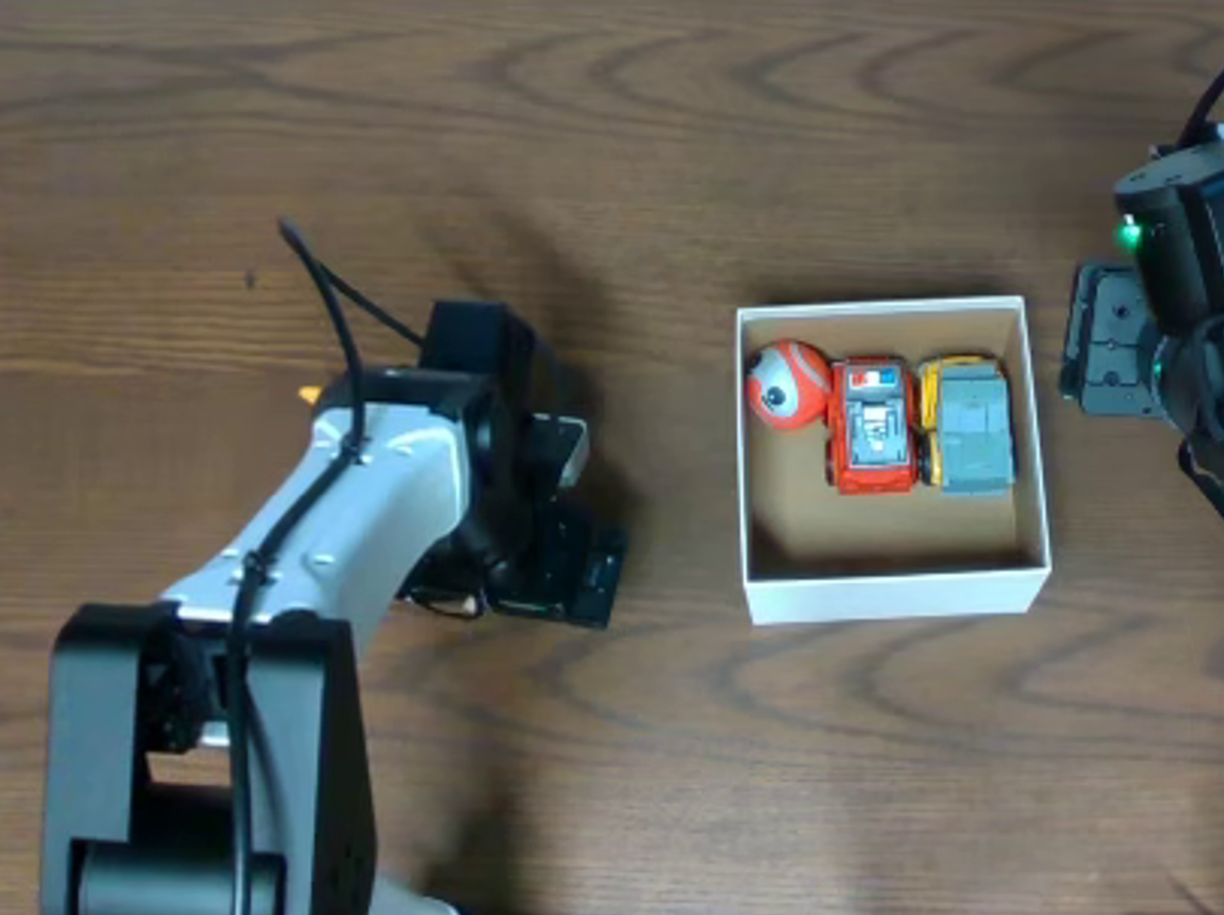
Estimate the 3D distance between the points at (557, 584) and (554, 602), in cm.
1.1
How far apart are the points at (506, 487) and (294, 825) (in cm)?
26.6
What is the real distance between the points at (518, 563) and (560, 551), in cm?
3.3
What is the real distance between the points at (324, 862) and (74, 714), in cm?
9.4
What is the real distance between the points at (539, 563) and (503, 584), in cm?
2.6
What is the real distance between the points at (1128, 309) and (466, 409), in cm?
30.4
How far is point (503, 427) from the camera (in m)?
0.68
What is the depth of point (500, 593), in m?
0.80
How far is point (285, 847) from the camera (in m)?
0.44
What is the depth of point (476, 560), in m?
0.75
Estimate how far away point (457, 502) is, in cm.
62.9
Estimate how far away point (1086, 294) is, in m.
0.64
